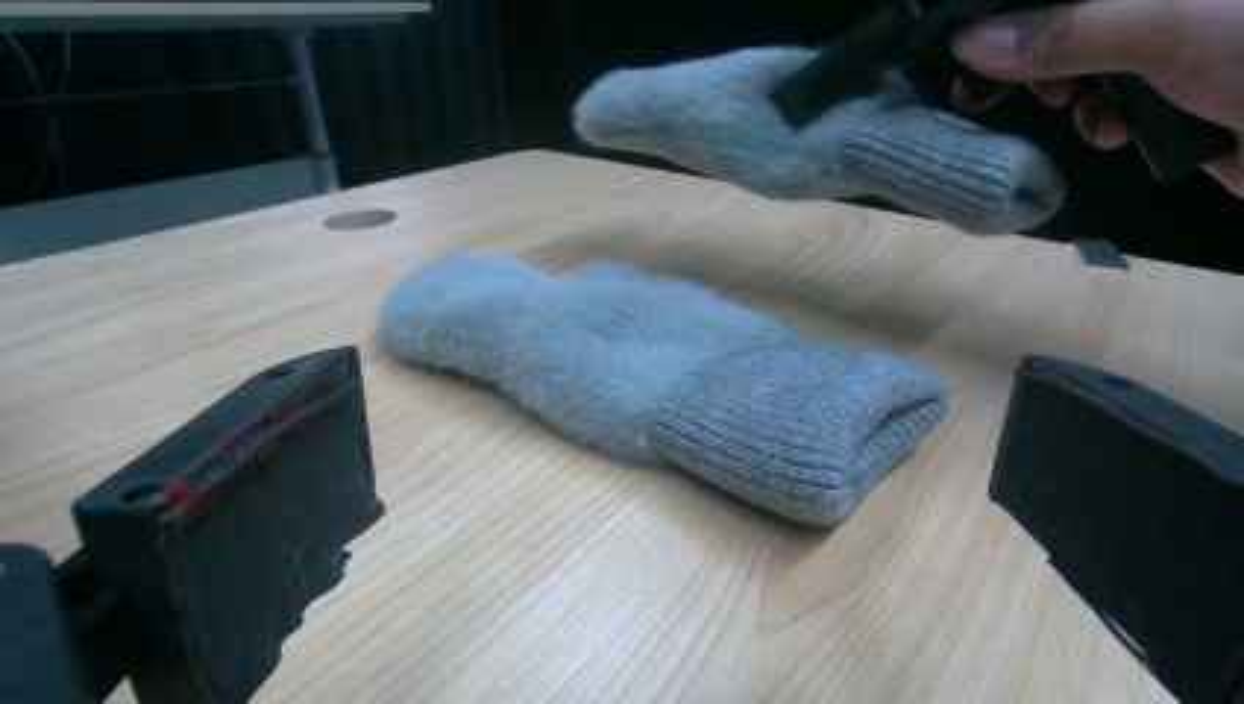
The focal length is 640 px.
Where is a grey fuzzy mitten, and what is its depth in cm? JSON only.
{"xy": [688, 112], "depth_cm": 29.1}
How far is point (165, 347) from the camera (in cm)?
28.7
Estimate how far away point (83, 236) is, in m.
0.999
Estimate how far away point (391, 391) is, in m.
0.253
